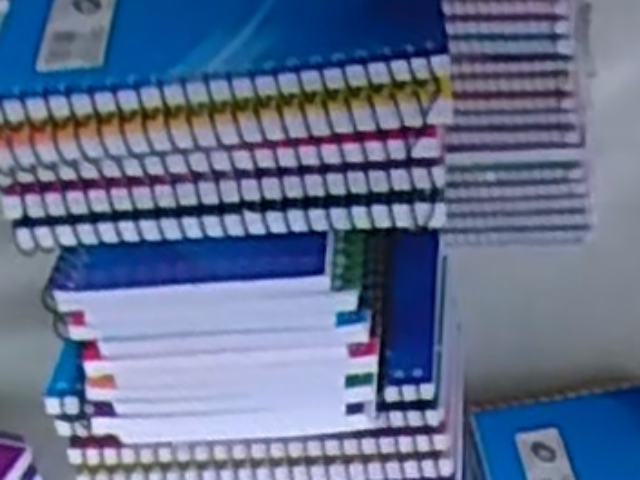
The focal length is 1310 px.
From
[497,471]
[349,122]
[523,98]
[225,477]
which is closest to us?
[349,122]

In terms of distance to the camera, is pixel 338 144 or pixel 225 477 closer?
pixel 338 144

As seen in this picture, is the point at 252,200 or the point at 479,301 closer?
the point at 252,200

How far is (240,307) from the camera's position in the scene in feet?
1.271

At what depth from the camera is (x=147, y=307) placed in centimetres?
38.9

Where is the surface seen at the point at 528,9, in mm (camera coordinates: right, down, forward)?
(107, -118, 675)

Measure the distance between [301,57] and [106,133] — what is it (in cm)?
5.8

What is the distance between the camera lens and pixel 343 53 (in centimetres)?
36.5

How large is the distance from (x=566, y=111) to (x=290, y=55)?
0.368 m

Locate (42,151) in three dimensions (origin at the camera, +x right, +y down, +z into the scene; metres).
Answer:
(-0.076, -0.024, 0.372)

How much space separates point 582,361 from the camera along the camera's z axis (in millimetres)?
770

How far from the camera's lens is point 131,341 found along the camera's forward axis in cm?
39.6

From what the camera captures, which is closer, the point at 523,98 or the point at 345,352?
the point at 345,352

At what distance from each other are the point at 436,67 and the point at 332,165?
42 mm

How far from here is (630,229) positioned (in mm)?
756

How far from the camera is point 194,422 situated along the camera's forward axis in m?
0.414

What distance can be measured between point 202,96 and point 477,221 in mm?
393

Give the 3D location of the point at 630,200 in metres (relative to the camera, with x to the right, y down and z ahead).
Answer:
(0.186, -0.024, 0.777)

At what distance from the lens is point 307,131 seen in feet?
1.207

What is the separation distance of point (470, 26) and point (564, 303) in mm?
177

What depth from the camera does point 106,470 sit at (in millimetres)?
456

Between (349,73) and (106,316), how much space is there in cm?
10.3

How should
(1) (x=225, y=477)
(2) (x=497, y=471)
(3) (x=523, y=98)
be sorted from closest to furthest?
(1) (x=225, y=477)
(2) (x=497, y=471)
(3) (x=523, y=98)
